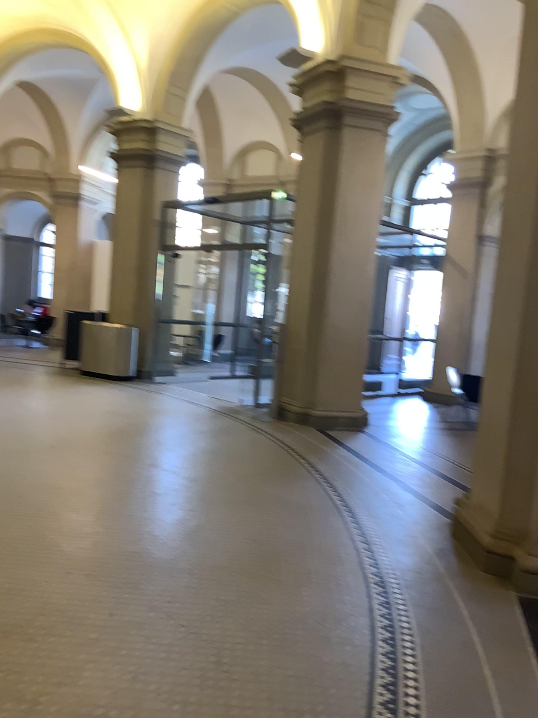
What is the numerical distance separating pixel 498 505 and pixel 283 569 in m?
1.43

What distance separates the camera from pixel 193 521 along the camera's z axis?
4098mm

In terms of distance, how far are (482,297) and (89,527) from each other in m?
3.03

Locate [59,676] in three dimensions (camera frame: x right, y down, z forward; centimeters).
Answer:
(-83, 129, 237)

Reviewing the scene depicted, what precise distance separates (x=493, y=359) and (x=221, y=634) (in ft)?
7.49

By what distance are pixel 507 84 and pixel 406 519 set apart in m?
3.12

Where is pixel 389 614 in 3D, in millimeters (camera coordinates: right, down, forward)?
(628, 1357, 3074)

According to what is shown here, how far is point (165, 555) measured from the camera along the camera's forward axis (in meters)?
3.54

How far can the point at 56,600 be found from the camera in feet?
9.61

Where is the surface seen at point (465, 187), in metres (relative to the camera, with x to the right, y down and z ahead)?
(1.42, -1.18, 4.29)

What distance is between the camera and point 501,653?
9.18 ft

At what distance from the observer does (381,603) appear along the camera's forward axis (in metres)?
3.18

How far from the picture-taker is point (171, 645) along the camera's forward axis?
2.64 meters

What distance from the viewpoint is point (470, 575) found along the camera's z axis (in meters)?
3.60

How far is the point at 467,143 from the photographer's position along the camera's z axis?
4.21m

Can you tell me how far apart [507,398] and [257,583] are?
184cm

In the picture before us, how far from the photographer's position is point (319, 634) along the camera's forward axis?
2822 millimetres
